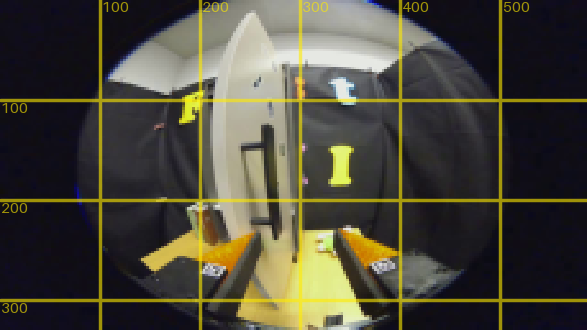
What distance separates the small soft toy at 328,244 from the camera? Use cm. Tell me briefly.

Maybe 54.3 cm.

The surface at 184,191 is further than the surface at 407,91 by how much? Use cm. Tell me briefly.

That's about 24.7 cm.

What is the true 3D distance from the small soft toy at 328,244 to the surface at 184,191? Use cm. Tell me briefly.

Around 106.0 cm.

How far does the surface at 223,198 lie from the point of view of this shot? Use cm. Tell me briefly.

12.4 cm from the camera.

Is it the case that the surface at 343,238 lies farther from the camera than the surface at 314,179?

no

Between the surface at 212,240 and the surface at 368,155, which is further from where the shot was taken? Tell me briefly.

Farther: the surface at 368,155

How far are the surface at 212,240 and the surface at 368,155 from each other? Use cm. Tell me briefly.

It comes to 114.6 cm.

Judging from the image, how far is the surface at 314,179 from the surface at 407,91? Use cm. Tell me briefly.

About 96.4 cm apart.

